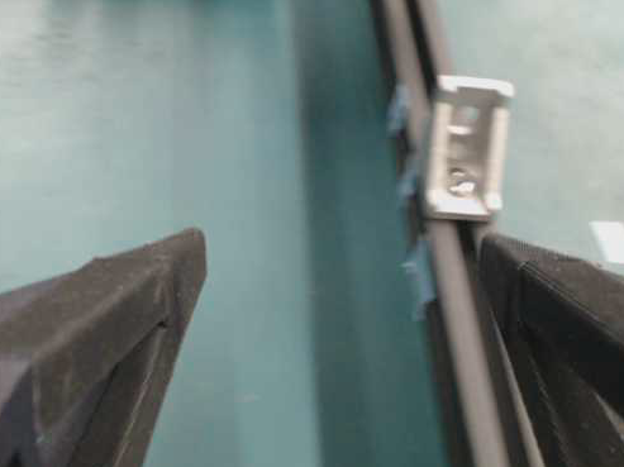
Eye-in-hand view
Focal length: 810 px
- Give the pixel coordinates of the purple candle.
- not in frame
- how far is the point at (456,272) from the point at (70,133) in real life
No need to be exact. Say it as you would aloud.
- six inches
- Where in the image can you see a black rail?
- (462,334)
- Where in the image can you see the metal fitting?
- (466,148)
